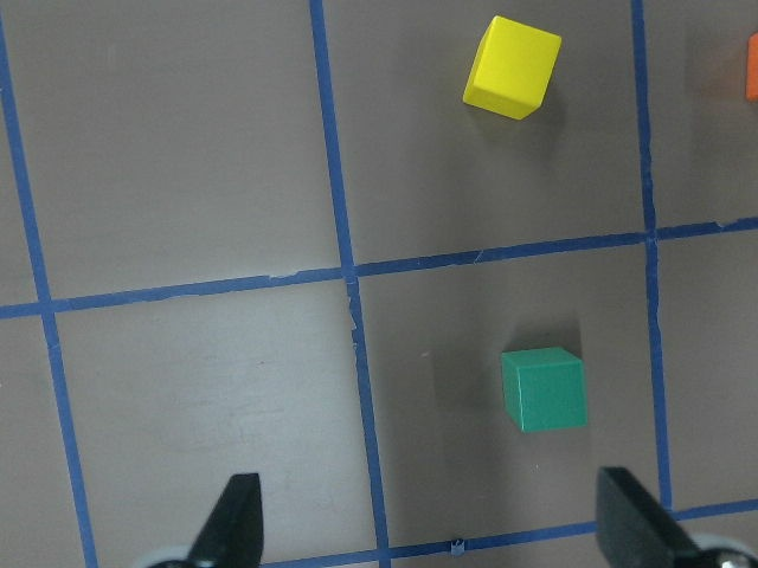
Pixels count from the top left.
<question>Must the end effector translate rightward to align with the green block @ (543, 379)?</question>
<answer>Yes</answer>
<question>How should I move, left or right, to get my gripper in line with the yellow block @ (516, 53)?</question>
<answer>Pretty sure it's right.</answer>
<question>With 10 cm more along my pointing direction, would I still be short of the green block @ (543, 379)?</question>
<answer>Yes</answer>
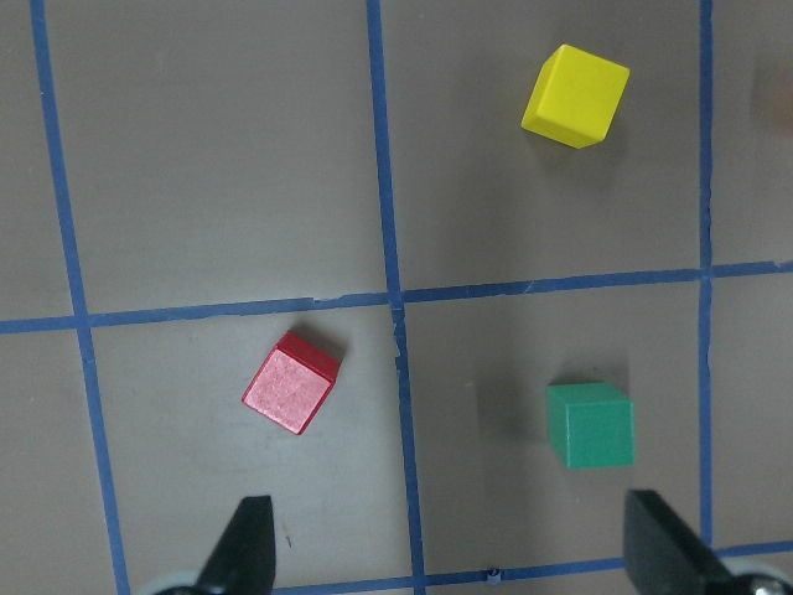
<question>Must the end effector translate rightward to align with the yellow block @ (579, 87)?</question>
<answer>Yes</answer>
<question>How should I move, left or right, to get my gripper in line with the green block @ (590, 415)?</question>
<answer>Pretty sure it's right.</answer>
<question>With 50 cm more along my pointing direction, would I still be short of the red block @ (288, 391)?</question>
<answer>No</answer>
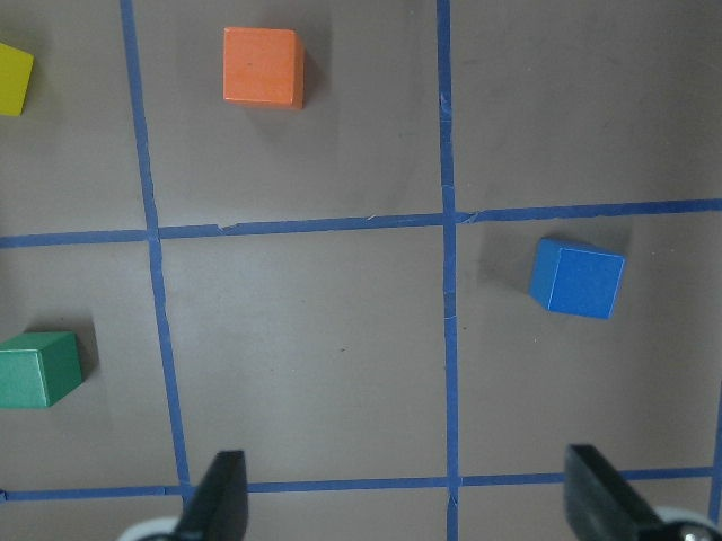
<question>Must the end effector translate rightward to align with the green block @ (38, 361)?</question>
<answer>No</answer>
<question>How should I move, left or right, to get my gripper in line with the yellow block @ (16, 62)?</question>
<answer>Pretty sure it's left.</answer>
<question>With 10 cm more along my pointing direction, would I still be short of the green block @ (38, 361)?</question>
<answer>Yes</answer>
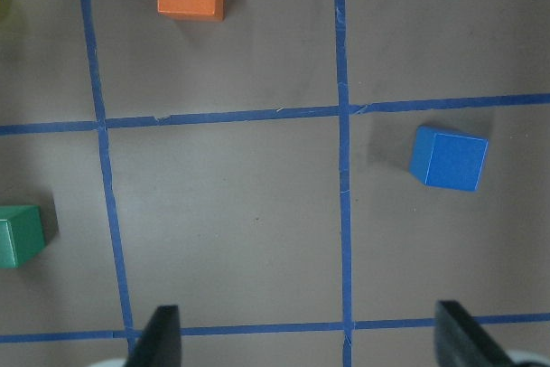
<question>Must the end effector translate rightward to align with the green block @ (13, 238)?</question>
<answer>No</answer>
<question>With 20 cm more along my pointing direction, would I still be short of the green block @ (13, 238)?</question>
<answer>Yes</answer>
